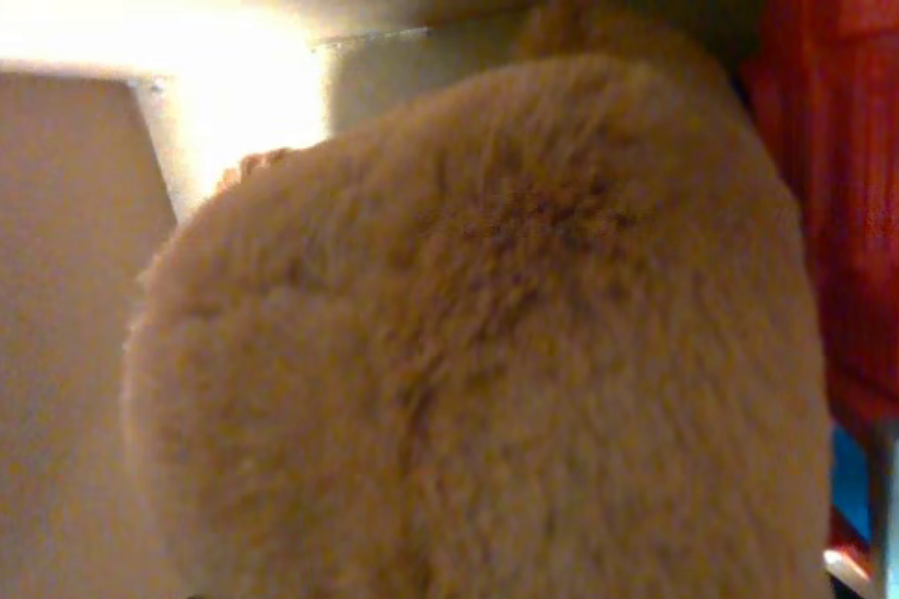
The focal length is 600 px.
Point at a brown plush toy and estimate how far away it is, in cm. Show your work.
Position in the image: (477, 425)
Edges: (129, 341), (817, 331)
Apparent size = sqrt((817 - 129)^2 + (341 - 331)^2) = 688 px
Real size: about 7.1 cm
Depth = focal length * real size / apparent size = 600 * 7.1 / 688 = 6.2 cm
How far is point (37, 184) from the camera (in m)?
0.11
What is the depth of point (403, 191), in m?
0.06
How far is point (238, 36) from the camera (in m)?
0.11
